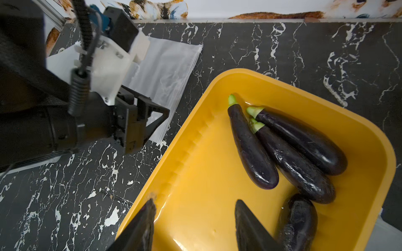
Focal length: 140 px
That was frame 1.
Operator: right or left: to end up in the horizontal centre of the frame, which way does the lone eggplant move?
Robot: left
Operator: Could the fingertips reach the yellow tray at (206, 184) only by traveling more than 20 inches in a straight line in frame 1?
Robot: no
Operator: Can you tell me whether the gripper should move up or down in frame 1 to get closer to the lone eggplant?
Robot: down
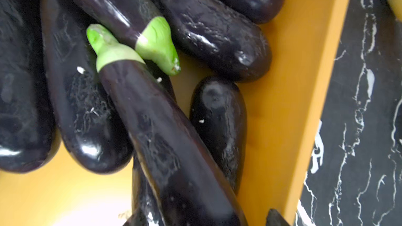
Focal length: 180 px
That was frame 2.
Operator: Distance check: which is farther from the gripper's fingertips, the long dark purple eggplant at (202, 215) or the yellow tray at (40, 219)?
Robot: yellow tray
